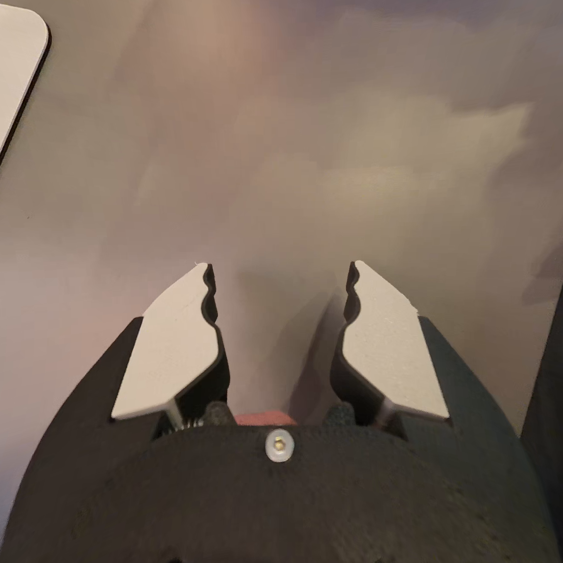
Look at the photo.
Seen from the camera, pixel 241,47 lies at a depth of 7.2 in.
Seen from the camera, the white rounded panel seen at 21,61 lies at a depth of 7.6 in.
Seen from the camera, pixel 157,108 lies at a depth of 7.2 in.
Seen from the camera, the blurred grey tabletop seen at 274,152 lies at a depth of 6.7 in.
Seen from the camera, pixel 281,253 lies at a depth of 6.4 in.
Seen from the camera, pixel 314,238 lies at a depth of 6.4 in.
